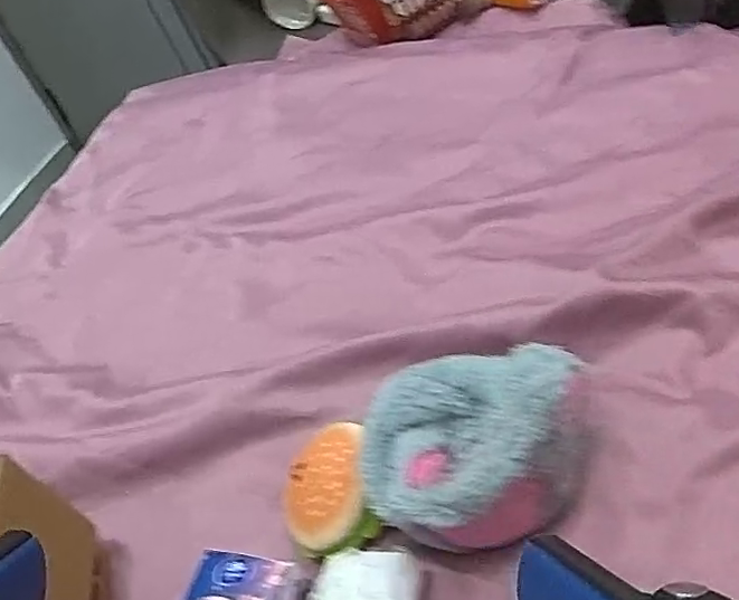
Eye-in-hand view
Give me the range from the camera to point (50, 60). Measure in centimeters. About 165.0 cm.
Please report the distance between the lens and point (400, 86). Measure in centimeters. 63.1 cm from the camera.
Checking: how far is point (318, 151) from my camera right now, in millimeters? 610 mm, roughly.
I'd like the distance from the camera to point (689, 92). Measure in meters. Roughly 0.497 m.
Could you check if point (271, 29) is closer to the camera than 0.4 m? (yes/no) No
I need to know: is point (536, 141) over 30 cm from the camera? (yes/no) Yes
